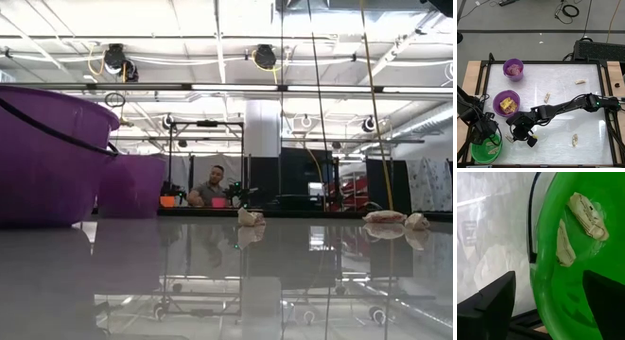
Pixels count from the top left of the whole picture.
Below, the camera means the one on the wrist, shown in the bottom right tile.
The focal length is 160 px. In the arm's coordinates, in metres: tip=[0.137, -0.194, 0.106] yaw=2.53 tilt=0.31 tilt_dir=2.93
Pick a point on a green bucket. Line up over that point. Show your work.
Green bucket: pixel (612, 260)
Where the gripper would land: (517, 247)
Error right in the picture ≈ 0.107 m
Error up in the picture ≈ -0.012 m
Picture right, in the arm's axes = (cos(yaw), sin(yaw)) = (cos(2.53), sin(2.53)) = (-0.819, 0.574)
Picture up, in the arm's axes = (-sin(yaw), cos(yaw)) = (-0.574, -0.819)
Move = error right * picture right + error up * picture up = 0.107 * (-0.819, 0.574) + (-0.012) * (-0.574, -0.819) = (-0.081, 0.071) m
Target = tip + move = (0.137, -0.194) + (-0.081, 0.071) = (0.056, -0.123) m
Distance to move = sqrt((-0.081)^2 + 0.071^2) = 0.108 m
Already lined up (within 0.02 m)? 0.108 >= 0.02, so no
